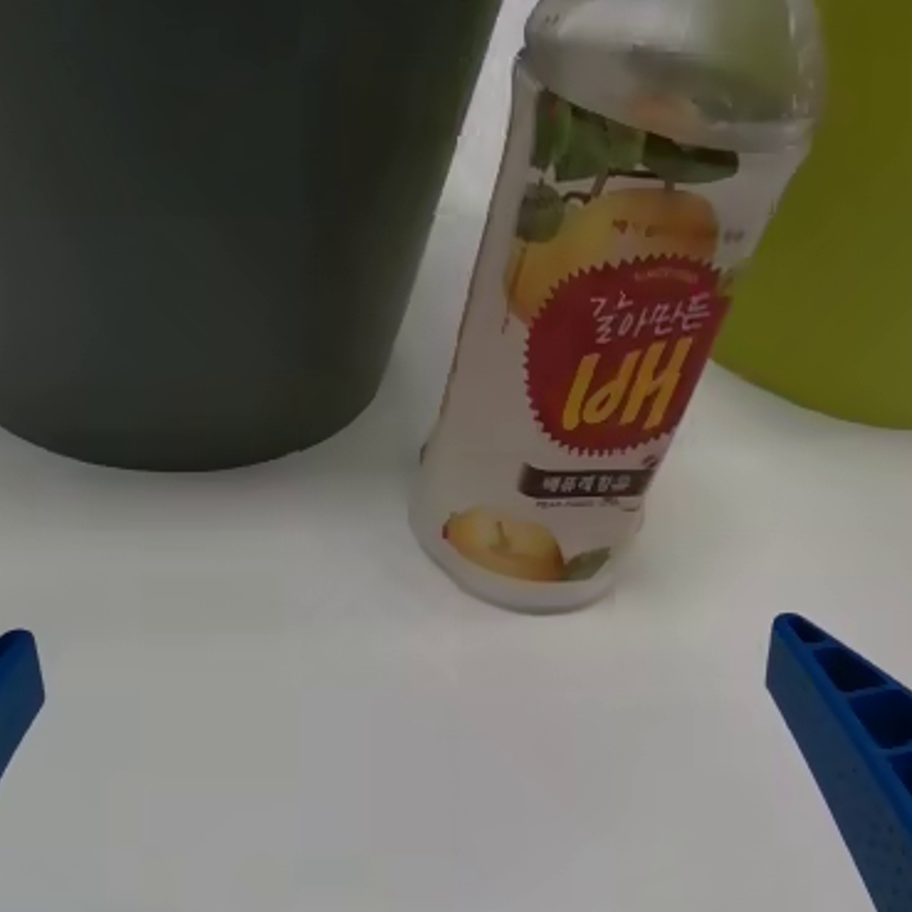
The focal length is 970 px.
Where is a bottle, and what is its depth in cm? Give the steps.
Location: (651, 122)
Edges: (510, 132), (774, 205)
Apparent size = sqrt((774 - 510)**2 + (205 - 132)**2) = 274 px
Real size ~ 6.1 cm
Depth = focal length * real size / apparent size = 970 * 6.1 / 274 = 21.6 cm
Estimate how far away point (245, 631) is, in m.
0.258
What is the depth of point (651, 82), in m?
0.195
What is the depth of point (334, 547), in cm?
28.7
